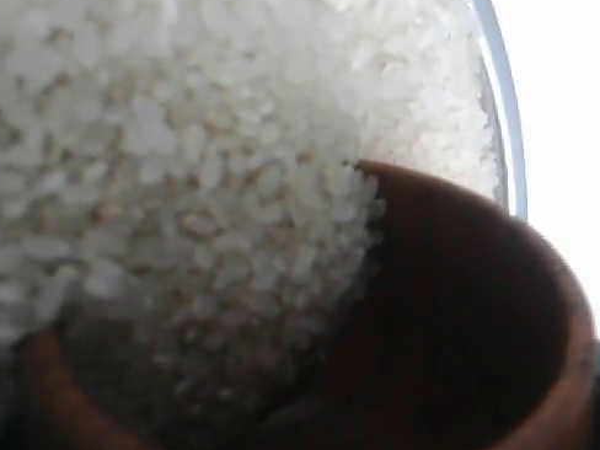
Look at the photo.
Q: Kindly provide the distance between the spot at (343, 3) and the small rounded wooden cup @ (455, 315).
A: ~5.9cm
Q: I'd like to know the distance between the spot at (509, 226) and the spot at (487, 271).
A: Roughly 0.9cm.
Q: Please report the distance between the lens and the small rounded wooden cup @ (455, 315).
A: It's 11.1cm away.
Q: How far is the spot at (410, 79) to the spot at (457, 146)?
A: Straight line: 2.7cm.
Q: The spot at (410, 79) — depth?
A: It's roughly 11.9cm from the lens.
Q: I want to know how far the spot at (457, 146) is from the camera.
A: Maybe 13.9cm.
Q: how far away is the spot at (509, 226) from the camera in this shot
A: About 10.0cm from the camera.
